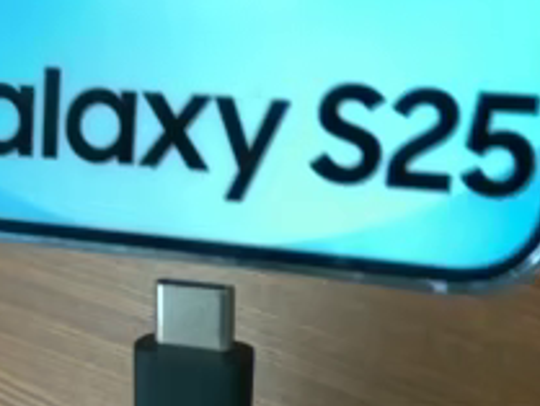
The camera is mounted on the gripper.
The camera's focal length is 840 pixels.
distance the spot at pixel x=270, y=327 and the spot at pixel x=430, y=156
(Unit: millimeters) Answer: 285 mm
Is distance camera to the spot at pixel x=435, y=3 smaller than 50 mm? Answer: nope
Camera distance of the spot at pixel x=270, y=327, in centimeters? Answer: 35.3 cm
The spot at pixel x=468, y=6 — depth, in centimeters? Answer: 7.3 cm
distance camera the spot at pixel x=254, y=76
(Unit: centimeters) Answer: 7.7 cm
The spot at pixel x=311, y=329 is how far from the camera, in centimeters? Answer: 34.6 cm
